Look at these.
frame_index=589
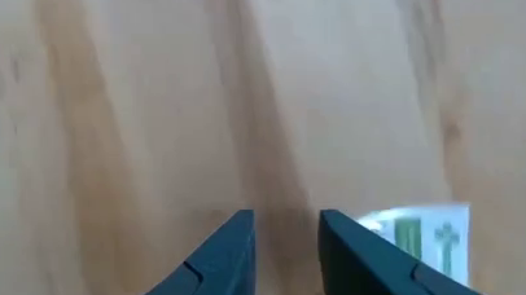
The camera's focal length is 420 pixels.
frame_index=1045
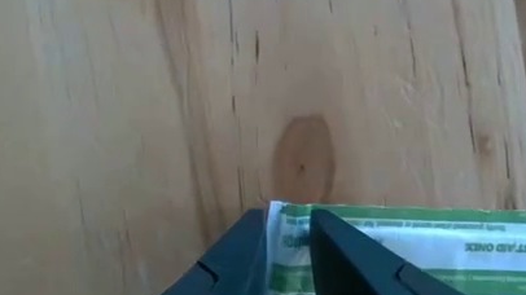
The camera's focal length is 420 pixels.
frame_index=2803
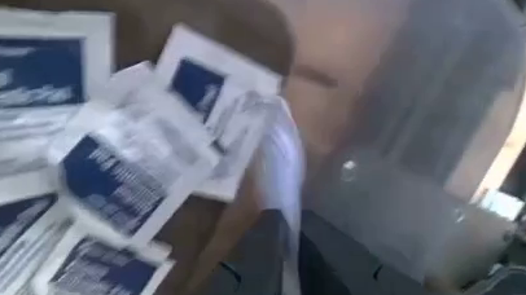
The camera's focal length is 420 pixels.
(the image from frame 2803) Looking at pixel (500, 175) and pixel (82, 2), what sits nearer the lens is pixel (82, 2).
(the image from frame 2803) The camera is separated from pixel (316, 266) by 0.082 m.
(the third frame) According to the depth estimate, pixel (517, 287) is 0.303 m from the camera.
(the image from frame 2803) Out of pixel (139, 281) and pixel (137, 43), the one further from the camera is pixel (139, 281).
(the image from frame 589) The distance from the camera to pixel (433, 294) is 0.064 m.
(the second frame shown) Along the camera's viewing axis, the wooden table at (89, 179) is 0.104 m out.
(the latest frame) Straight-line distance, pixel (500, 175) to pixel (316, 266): 0.257 m.
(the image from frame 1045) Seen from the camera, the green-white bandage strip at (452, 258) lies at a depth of 0.112 m.
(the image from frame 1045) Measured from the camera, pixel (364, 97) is 0.111 m away.
